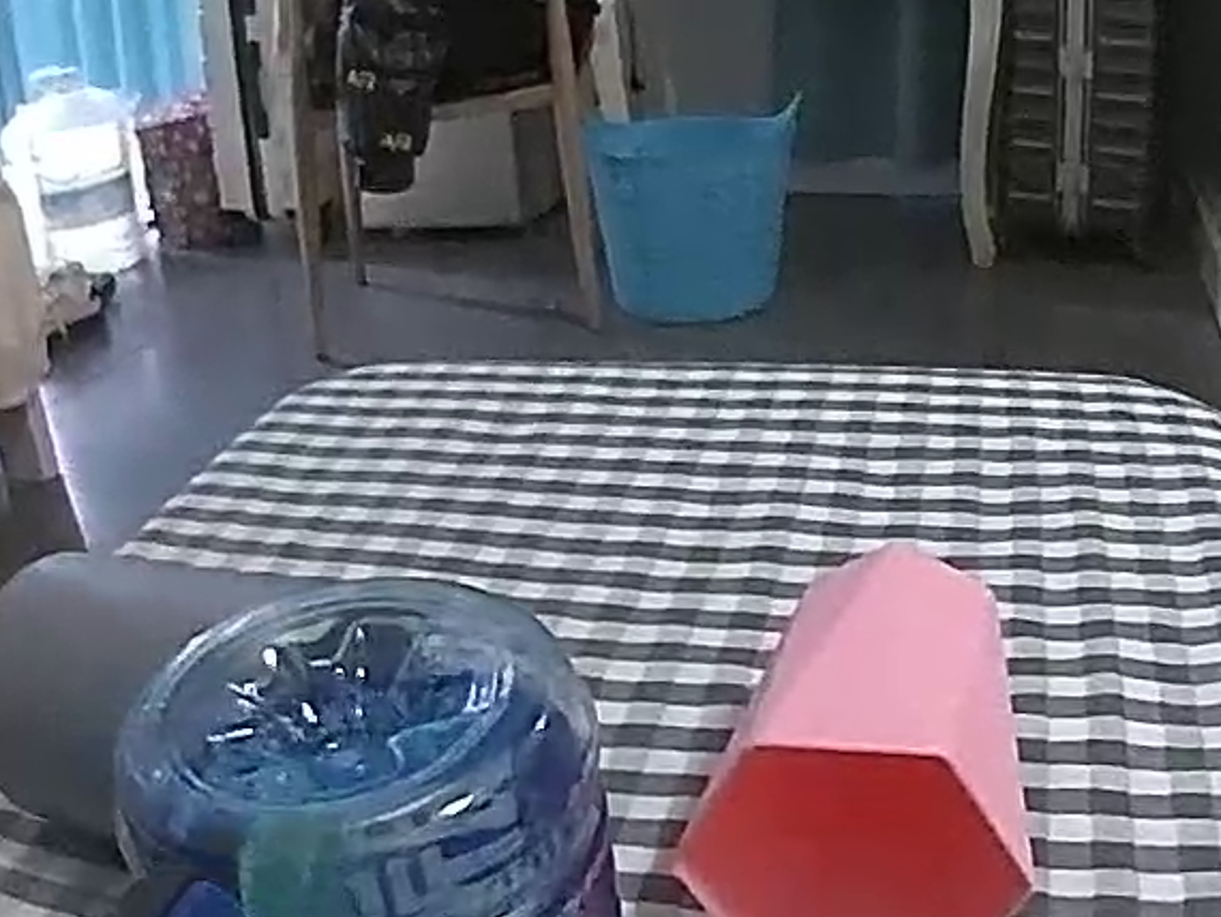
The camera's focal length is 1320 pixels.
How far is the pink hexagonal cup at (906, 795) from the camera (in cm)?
24.7
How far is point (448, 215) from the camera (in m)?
2.584
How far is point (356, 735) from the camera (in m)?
0.167
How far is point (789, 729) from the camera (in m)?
0.239
